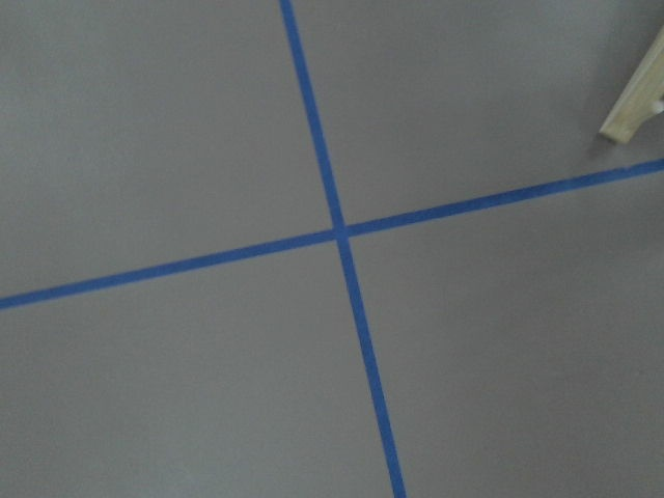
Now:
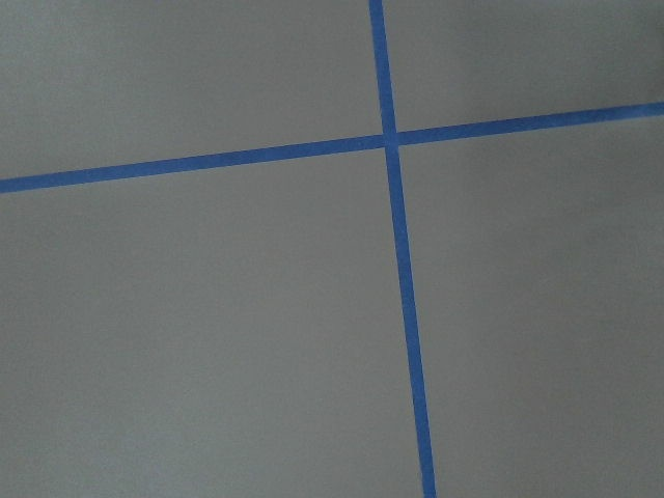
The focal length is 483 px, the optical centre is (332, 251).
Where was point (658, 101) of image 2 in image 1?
[580, 174]
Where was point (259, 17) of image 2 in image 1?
[219, 138]
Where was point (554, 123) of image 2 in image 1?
[487, 204]
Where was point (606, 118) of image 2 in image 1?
[534, 195]
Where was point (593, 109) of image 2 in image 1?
[522, 187]
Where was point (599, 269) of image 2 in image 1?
[544, 331]
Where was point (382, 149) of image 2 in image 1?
[334, 242]
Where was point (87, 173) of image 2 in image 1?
[83, 286]
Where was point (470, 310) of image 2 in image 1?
[429, 379]
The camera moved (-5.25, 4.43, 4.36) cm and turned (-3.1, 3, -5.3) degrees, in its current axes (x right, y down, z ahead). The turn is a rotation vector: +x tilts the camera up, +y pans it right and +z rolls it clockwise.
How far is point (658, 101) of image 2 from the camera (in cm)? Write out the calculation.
Match in image 1: (580, 174)
Lens distortion: small
With the camera's turn undone = (580, 174) rotated by (3.1, -3, 5.3) degrees = (558, 171)
Shift in x = 558 - 658 = -100 px
Pixels from centre = 558 - 332 = 226 px
Depth = (focal length · move right - pixels from centre · move ahead) / shift = (483 · (-5.25) - 226 · 4.36) / (-100) = (-2535.75 - 985.36) / (-100) = -3521.11 / (-100) = 35.2 cm
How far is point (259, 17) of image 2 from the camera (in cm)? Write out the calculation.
Match in image 1: (219, 138)
Lens distortion: small
With the camera's turn undone = (219, 138) rotated by (3.1, -3, 5.3) degrees = (203, 97)
Shift in y = 97 - 17 = 80 px
Pixels from centre = 97 - 251 = -154 px
Depth = (focal length · move down - pixels from centre · move ahead) / shift = (483 · 4.43 - (-154) · 4.36) / 80 = (2139.69 - (-671.44)) / 80 = 2811.13 / 80 = 35.1 cm
